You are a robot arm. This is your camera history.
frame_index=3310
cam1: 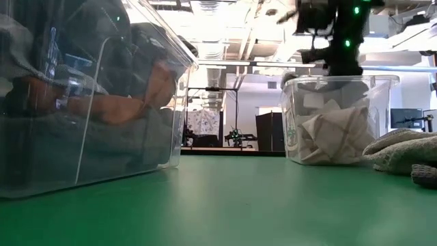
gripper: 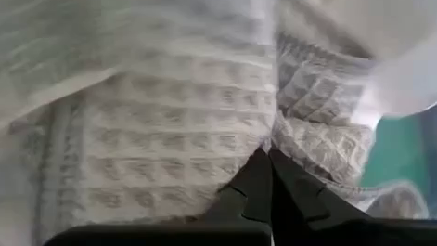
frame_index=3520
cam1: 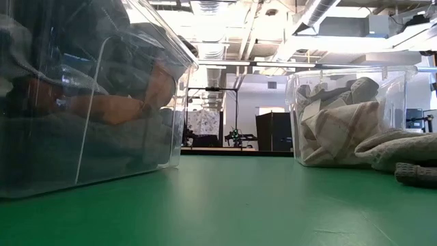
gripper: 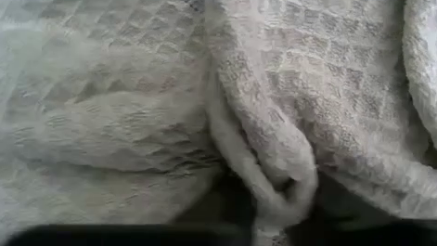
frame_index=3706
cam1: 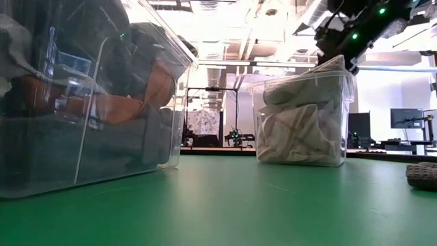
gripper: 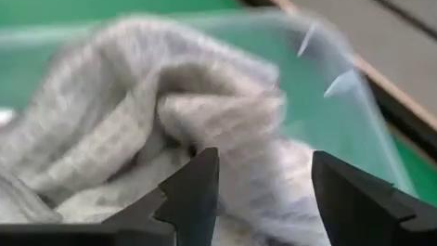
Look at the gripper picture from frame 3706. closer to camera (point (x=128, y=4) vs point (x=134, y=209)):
point (x=134, y=209)
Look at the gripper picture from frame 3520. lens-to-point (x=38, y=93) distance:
96 millimetres
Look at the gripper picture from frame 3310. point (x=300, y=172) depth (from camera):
85 millimetres
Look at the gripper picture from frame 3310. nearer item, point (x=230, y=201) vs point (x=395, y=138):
point (x=230, y=201)
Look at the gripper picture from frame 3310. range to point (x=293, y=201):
70 millimetres
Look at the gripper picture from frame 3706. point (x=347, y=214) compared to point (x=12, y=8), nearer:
point (x=347, y=214)
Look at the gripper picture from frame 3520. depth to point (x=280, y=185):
81 millimetres
